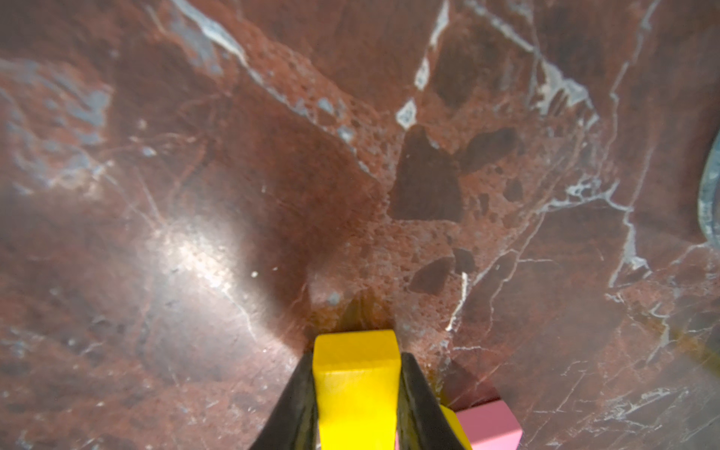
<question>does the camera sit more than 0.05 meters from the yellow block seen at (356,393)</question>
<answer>Yes</answer>
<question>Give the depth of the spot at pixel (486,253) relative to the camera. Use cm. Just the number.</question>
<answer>9.3</answer>
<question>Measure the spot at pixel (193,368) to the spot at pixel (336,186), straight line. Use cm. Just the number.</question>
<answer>7.7</answer>
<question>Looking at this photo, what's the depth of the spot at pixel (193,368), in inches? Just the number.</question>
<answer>3.4</answer>
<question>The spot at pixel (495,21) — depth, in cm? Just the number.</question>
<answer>6.3</answer>
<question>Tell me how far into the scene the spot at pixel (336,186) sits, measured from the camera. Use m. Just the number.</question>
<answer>0.072</answer>
